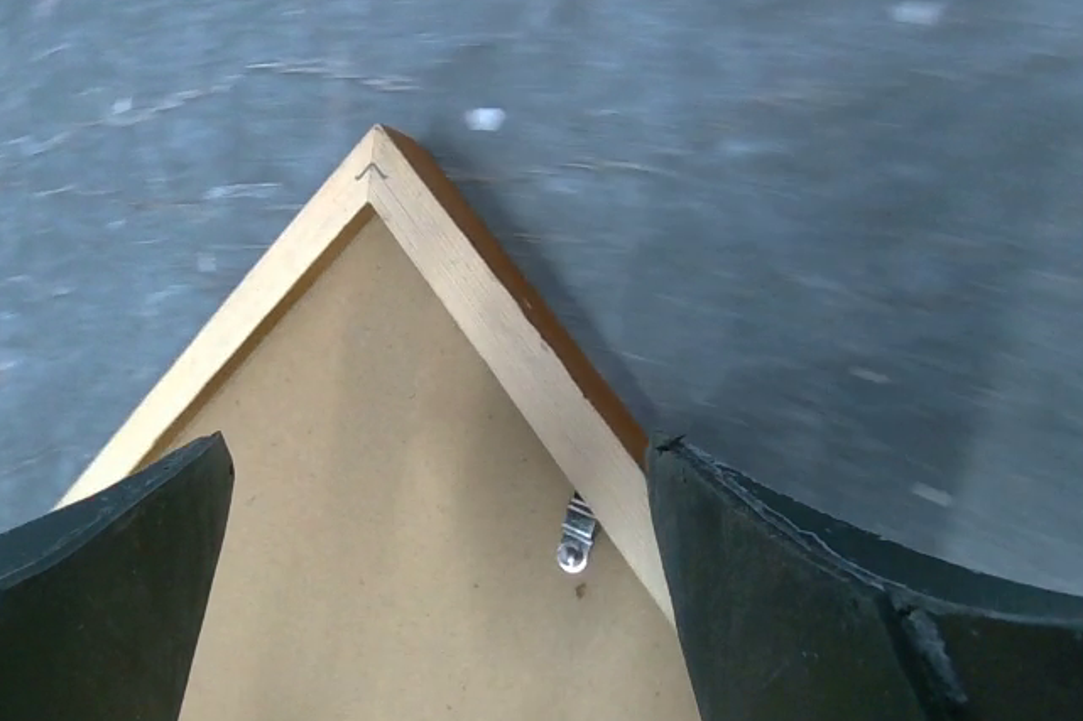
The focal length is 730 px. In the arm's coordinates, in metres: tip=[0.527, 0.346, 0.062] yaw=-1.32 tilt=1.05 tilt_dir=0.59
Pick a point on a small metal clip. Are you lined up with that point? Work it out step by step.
Small metal clip: at (578, 531)
Spot straight below the gripper: (519, 444)
Error right in the image ≈ 0.016 m
Error up in the image ≈ -0.021 m
Image right, in the arm's axes = (cos(yaw), sin(yaw)) = (cos(-1.32), sin(-1.32)) = (0.248, -0.969)
Image up, in the arm's axes = (-sin(yaw), cos(yaw)) = (0.969, 0.248)
Move = error right × image right + error up × image up = 0.016 × (0.248, -0.969) + (-0.021) × (0.969, 0.248) = (-0.016, -0.021) m
Goal = tip + move = (0.527, 0.346) + (-0.016, -0.021) = (0.511, 0.325) m
Length of the move = √((-0.016)² + (-0.021)²) = 0.026 m
Lined up (within 0.02 m)? 0.026 ≥ 0.02, so no
